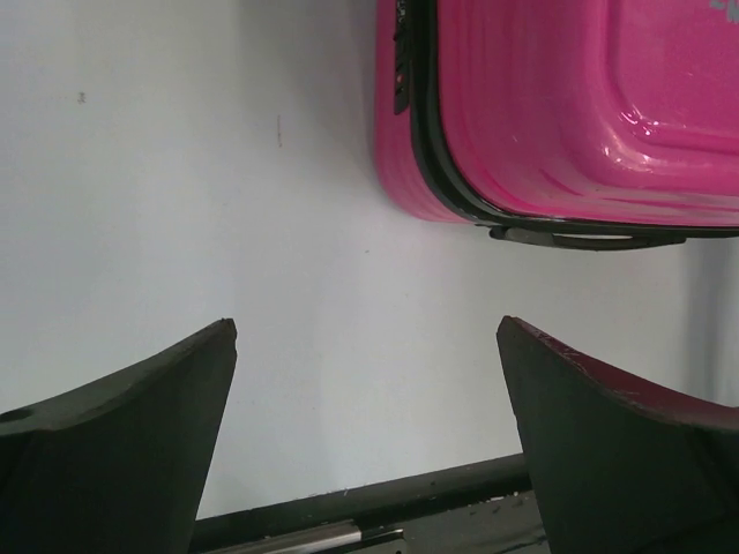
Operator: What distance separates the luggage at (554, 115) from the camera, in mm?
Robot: 205
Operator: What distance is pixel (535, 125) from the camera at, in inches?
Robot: 8.5
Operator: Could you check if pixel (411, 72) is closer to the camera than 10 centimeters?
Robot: No.
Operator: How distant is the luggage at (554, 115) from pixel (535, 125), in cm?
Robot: 1.2
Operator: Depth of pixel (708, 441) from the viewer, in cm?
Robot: 6.0
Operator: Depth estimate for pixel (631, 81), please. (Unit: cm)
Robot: 19.5
